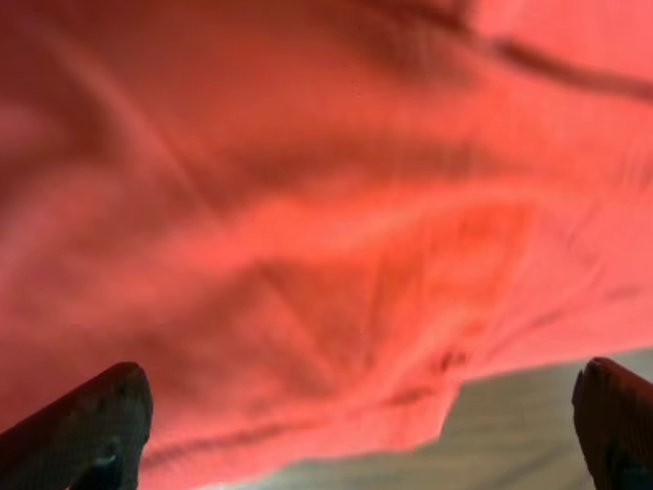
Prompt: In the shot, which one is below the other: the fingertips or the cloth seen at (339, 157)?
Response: In the shot, the fingertips are below the cloth seen at (339, 157).

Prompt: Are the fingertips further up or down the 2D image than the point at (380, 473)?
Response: The fingertips are further up in the 2D image.

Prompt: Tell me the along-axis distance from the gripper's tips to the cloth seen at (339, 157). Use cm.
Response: That'd be 8.3 cm.

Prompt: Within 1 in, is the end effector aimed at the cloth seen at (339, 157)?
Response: Yep

